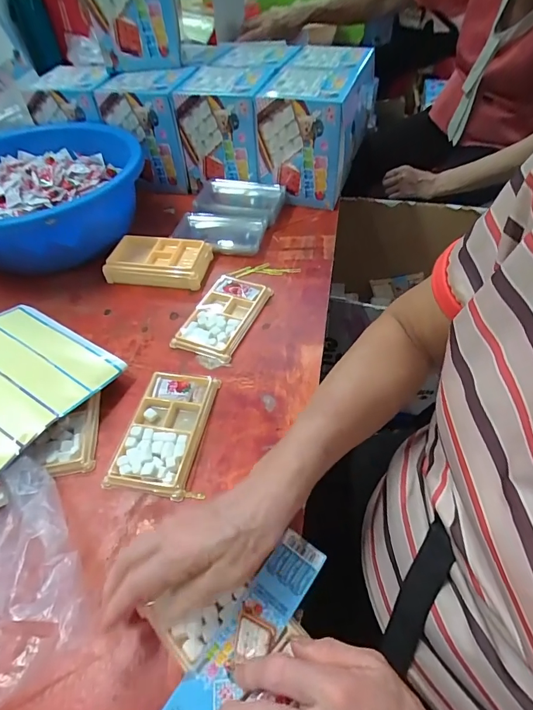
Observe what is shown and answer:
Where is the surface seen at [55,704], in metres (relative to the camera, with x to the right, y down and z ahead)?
(-0.147, 0.244, 0.279)

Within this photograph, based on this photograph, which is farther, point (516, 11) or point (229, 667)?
point (516, 11)

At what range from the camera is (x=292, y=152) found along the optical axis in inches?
25.00

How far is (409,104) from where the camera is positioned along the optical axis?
72.37 inches

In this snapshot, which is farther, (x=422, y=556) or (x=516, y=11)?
(x=516, y=11)

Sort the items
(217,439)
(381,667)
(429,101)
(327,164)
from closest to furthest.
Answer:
(381,667) < (217,439) < (327,164) < (429,101)

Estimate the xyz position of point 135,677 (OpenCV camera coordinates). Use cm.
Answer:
(-9.4, 23.1, 28.7)

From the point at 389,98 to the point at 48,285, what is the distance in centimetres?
176.1

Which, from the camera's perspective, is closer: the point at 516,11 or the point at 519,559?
the point at 519,559

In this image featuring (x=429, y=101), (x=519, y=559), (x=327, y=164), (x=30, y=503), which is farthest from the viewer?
(x=429, y=101)

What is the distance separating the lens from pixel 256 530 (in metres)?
0.270

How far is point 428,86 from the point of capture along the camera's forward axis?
1830mm

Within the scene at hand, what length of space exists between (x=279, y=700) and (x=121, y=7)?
933 mm

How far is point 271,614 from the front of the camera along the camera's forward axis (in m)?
0.297

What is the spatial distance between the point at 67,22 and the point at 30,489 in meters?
1.236

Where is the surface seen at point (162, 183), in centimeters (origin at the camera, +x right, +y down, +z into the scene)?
(-19.1, -31.7, 73.8)

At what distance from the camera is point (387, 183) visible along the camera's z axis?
3.207 feet

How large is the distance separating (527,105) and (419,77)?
125.5 centimetres

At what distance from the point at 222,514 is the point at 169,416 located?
170 millimetres

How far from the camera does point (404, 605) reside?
1.026ft

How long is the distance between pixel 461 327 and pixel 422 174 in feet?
2.737

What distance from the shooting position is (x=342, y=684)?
242 mm

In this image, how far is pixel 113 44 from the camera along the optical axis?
2.135 ft
